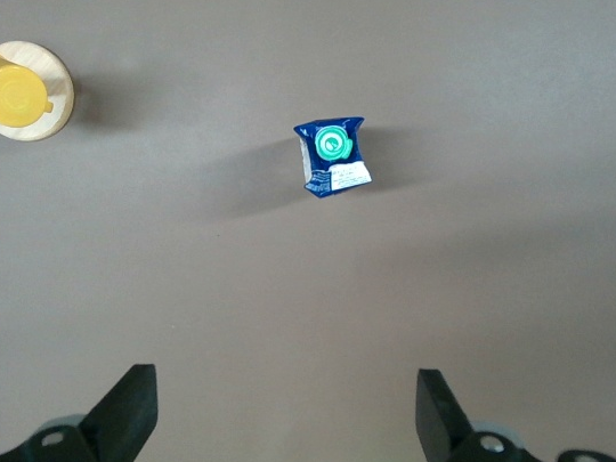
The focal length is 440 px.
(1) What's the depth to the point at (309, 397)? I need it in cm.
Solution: Around 67.1 cm.
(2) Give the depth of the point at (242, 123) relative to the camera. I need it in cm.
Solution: Around 60.8 cm.
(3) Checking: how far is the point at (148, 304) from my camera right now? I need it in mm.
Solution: Around 651 mm.
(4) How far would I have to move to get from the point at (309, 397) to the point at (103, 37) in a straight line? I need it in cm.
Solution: Around 58.9 cm.
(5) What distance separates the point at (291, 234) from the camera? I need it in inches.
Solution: Around 24.9 in.
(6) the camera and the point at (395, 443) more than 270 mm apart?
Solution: Yes.
